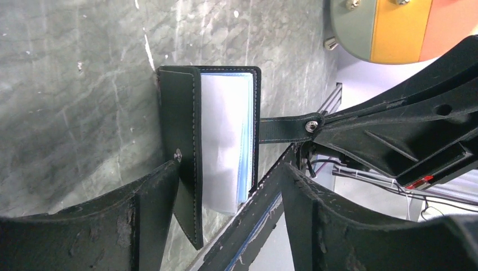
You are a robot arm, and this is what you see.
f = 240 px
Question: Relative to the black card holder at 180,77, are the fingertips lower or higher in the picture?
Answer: In the picture, the fingertips appear lower than the black card holder at 180,77.

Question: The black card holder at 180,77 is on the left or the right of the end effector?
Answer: That's left.

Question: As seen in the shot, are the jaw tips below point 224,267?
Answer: No.

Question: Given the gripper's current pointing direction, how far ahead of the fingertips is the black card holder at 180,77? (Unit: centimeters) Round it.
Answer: Looks like 4 cm.

